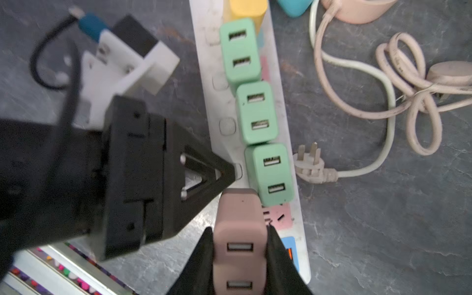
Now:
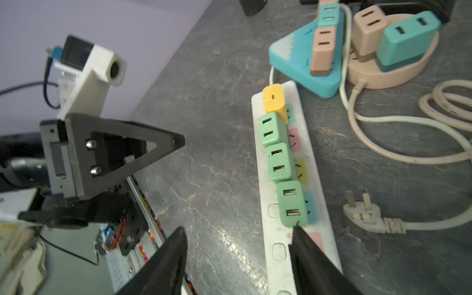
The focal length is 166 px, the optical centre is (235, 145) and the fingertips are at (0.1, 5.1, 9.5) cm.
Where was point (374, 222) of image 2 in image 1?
[317, 175]
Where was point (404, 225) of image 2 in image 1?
[337, 175]
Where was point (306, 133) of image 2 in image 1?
[277, 67]
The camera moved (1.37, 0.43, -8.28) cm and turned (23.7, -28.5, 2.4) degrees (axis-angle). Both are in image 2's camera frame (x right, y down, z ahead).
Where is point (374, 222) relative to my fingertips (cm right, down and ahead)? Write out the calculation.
In image 1: (317, 175)
Lens distortion: small
Without the rotation = (317, 175) rotated by (-23.7, 28.5, -2.4) degrees = (531, 301)
Disparity in x = 531 − 374 = 157 px
Pixels from centre = 531 − 235 = 296 px
Depth = (focal length × move right − pixels from centre × move ahead) / disparity = (166 × 1.37 − 296 × (-8.28)) / 157 = (227.42 − (-2450.88)) / 157 = 2678.3 / 157 = 17.1 cm
Right of the camera ≈ 14.4 cm
Down from the camera ≈ 7.5 cm
Offset = (right, down, depth) − fingertips = (14.4, 7.5, 17.1) − (0.1, 5.1, 9.5) = (14.3, 2.4, 7.6) cm
Would the fingertips close on that exact spot? no
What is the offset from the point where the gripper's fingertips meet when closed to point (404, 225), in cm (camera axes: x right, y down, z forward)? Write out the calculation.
In image 1: (337, 175)
Lens distortion: small
Without the rotation = (337, 175) rotated by (-23.7, 28.5, -2.4) degrees = (607, 314)
Disparity in x = 607 − 404 = 203 px
Pixels from centre = 607 − 235 = 372 px
Depth = (focal length × move right − pixels from centre × move ahead) / disparity = (166 × 1.37 − 372 × (-8.28)) / 203 = (227.42 − (-3080.16)) / 203 = 3307.58 / 203 = 16.3 cm
Right of the camera ≈ 16.7 cm
Down from the camera ≈ 7.5 cm
Offset = (right, down, depth) − fingertips = (16.7, 7.5, 16.3) − (0.1, 5.1, 9.5) = (16.6, 2.4, 6.8) cm
Would the fingertips close on that exact spot? no
